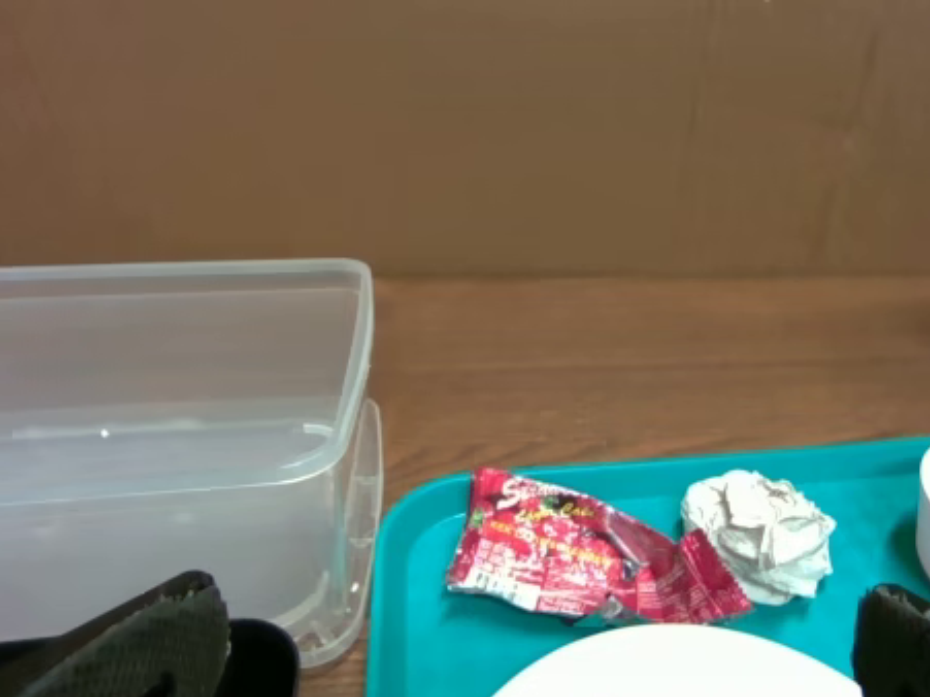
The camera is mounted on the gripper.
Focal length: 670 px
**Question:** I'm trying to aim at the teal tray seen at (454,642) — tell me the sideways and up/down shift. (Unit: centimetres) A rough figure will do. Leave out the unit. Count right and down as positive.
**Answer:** -4, 15

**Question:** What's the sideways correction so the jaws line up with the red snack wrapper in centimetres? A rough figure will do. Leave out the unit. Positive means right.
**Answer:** 1

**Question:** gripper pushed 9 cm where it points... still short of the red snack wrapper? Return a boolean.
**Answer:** True

